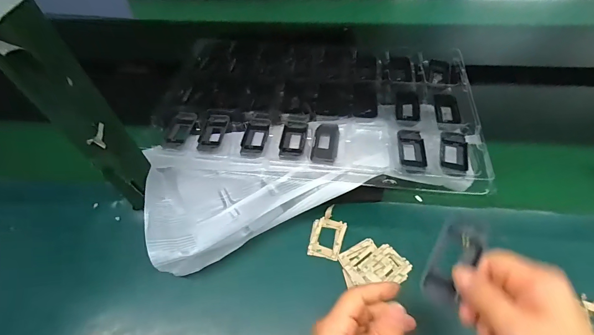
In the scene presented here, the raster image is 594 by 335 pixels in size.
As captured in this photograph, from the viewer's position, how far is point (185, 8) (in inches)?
34.42

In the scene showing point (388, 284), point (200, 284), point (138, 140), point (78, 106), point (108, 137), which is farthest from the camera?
point (138, 140)

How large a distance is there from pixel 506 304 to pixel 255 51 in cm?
55.9

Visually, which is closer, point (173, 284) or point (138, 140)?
point (173, 284)

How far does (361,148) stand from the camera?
18.69 inches

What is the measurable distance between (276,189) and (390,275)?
0.186m

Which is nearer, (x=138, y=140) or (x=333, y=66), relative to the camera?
(x=138, y=140)

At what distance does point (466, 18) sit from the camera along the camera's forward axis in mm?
1179

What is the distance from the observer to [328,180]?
449 millimetres

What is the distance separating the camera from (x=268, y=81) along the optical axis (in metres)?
0.563

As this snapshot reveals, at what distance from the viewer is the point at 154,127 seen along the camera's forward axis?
498mm

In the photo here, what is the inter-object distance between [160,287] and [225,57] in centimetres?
42.0

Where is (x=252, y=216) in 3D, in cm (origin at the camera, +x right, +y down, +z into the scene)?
(-5.9, 6.4, 41.7)

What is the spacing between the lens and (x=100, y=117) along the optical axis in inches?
13.88

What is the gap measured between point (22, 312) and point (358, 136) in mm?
887

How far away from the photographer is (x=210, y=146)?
48.3 centimetres

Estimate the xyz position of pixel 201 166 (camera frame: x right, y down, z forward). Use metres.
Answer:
(-0.139, -0.001, 0.464)

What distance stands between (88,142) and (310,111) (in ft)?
1.012

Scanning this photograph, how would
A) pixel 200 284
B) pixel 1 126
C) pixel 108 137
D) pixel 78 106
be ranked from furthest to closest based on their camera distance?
pixel 1 126, pixel 200 284, pixel 108 137, pixel 78 106

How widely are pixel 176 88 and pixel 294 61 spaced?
218 mm

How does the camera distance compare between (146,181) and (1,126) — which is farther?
(1,126)

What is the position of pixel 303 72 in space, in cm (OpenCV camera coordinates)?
(1.1, -16.9, 56.9)

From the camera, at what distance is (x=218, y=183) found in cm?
44.9
